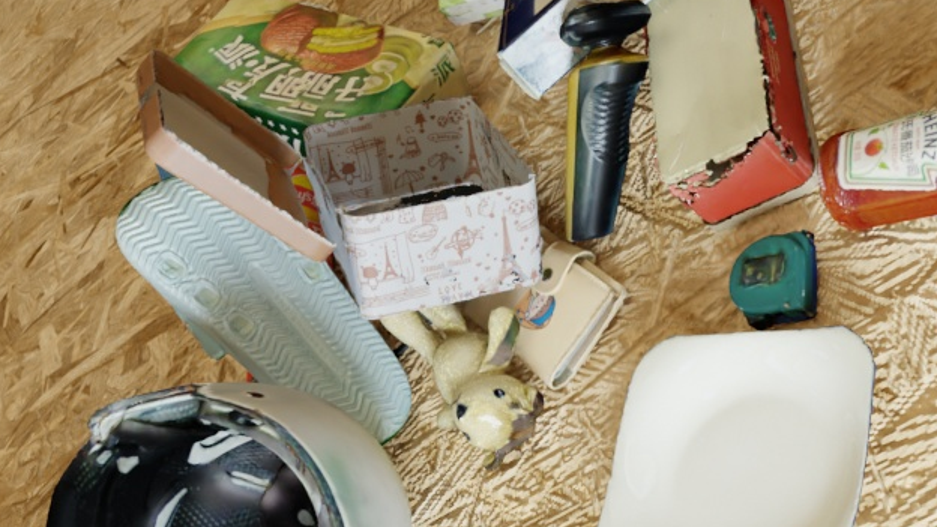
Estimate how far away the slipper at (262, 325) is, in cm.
97.4
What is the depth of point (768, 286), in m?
0.801
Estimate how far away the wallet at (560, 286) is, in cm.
93.1
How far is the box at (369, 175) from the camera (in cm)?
92.2
